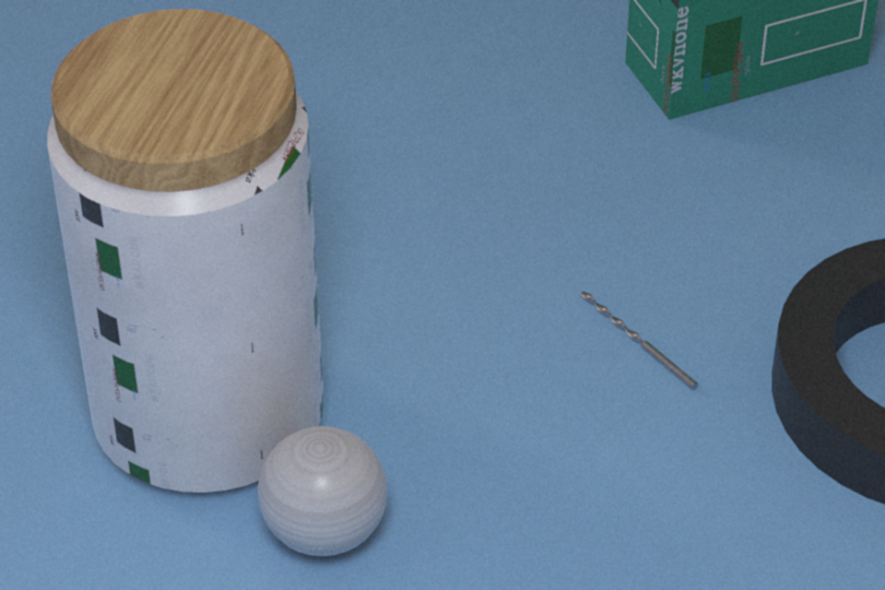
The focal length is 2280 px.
Depth reading at the jar at (189, 244)? Say it as you would aloud. Six hundred ninety-six millimetres
For this photo, is point (560, 118) or point (273, 64) closer to the camera? Point (273, 64)
Less than 900 millimetres from the camera: is that where the ball at (322, 490) is? Yes
which of point (231, 6) and point (169, 337) does the camera see from farther away Point (231, 6)
